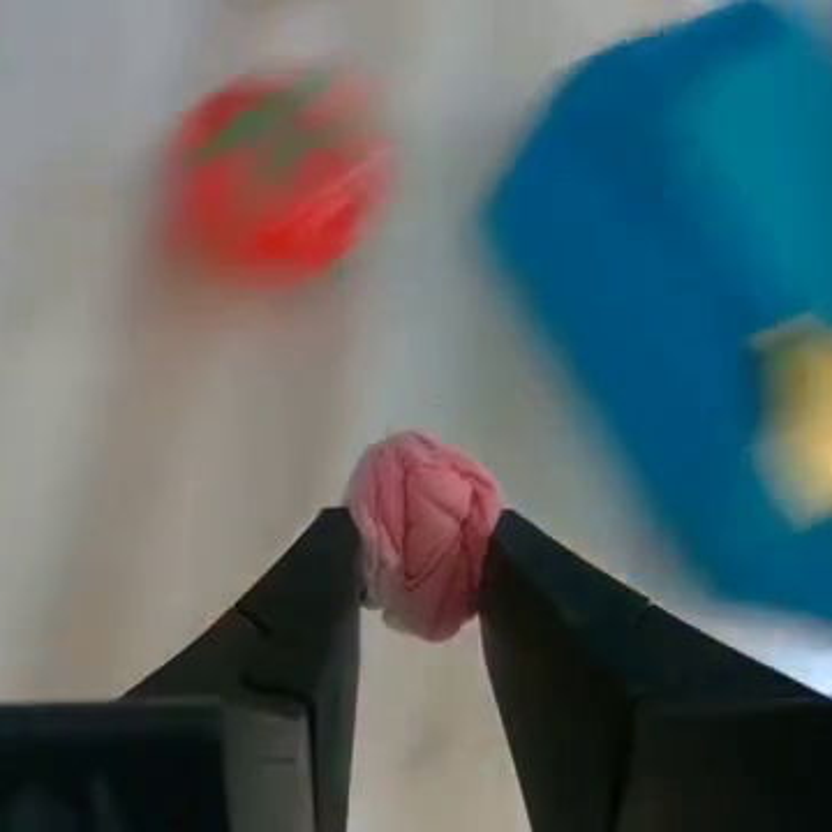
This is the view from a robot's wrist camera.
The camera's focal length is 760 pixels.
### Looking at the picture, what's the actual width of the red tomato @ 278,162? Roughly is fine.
Just about 6 cm.

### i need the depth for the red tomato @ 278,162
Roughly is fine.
About 19 cm from the camera.

